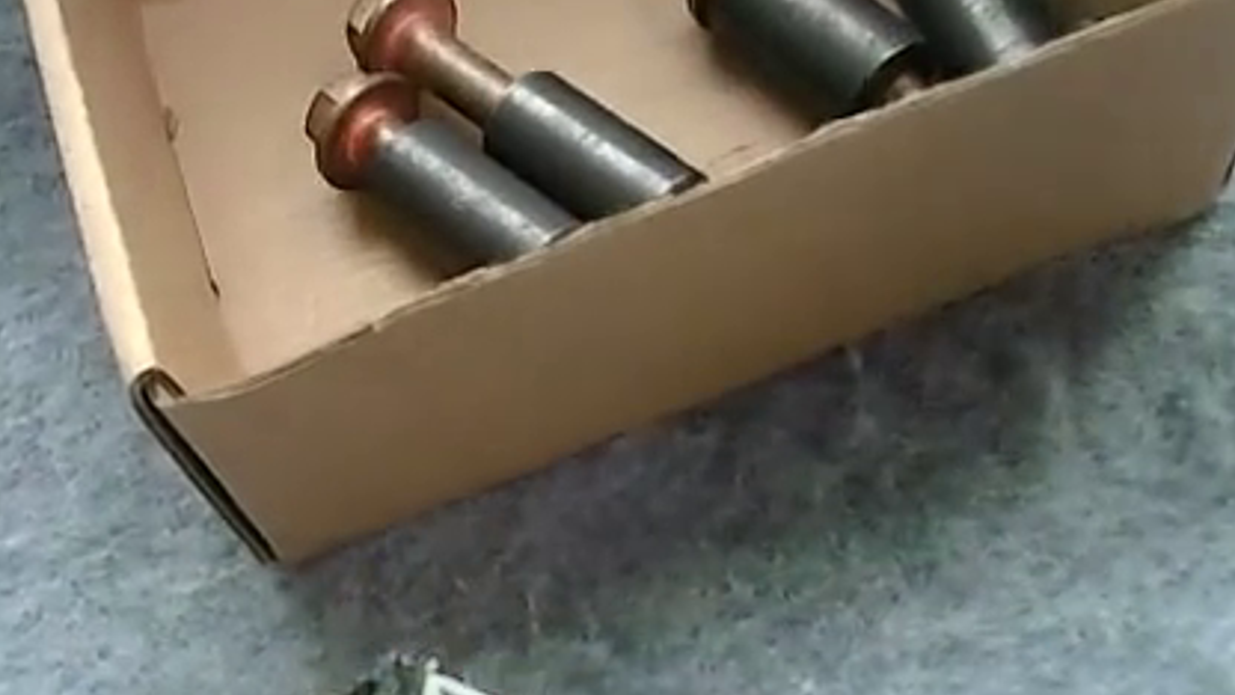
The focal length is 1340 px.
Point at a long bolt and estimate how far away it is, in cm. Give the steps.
Pixel: (556, 135)
Opposite edges: (488, 149), (542, 71)
Size in the image = sqrt((542 - 488)^2 + (149 - 71)^2) = 95 px
Real size: about 1.5 cm
Distance = focal length * real size / size in the image = 1340 * 1.5 / 95 = 21.2 cm
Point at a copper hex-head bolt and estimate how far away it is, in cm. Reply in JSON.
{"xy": [405, 22], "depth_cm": 22.7}
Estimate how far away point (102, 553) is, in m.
0.21
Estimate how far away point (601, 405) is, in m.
0.19
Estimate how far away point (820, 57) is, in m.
0.20
